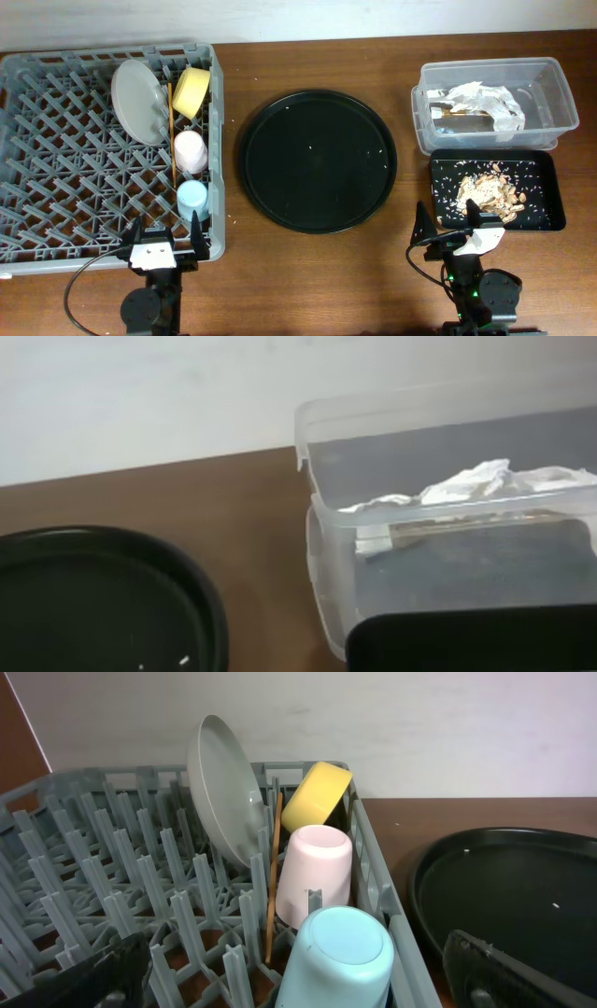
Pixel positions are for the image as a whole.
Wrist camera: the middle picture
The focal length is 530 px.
far object pixel 352,554 vs pixel 79,486 = Pixel 79,486
depth to pixel 51,441 = 0.599 m
range to the black tray located at 441,644 = 0.302 m
spatial distance pixel 79,486 to pixel 352,554 = 0.430 m
pixel 213,487/pixel 40,536 closer to camera = Pixel 40,536
greater camera distance (pixel 556,668, pixel 213,378) = Pixel 213,378
est. distance pixel 213,378 to pixel 556,668 = 0.420 m
